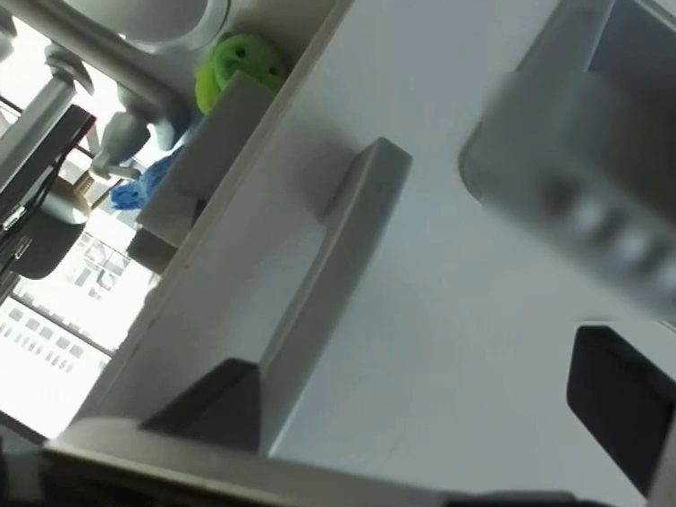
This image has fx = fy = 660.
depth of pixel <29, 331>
I'd estimate 3.087 m.
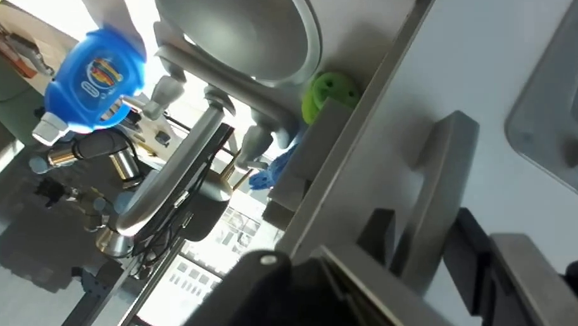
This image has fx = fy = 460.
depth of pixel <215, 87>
I'd estimate 0.459 m.
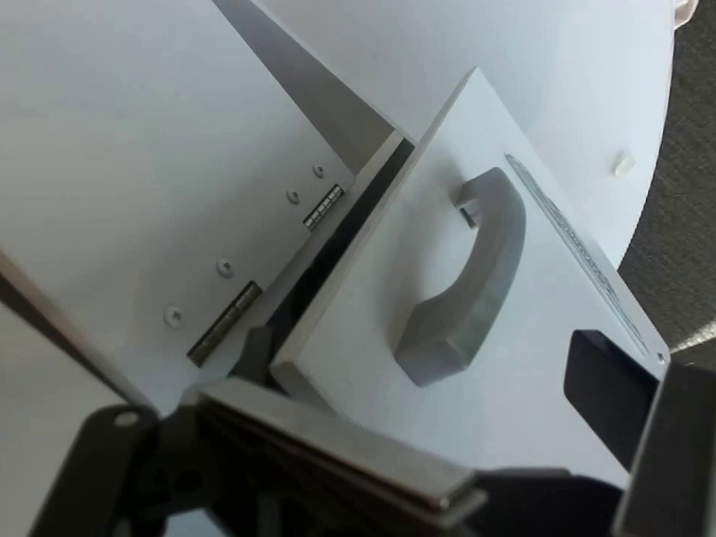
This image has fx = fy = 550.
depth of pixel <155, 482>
I'd estimate 0.098 m.
